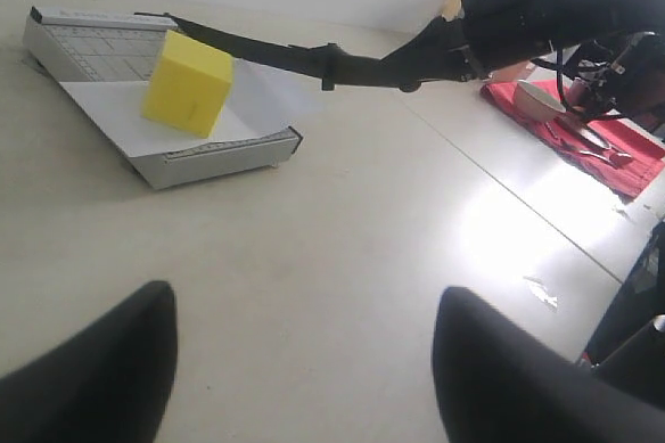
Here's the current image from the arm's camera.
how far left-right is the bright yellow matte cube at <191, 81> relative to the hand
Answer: Left 9.1 cm
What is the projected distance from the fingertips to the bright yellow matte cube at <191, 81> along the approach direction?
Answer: 35.8 cm
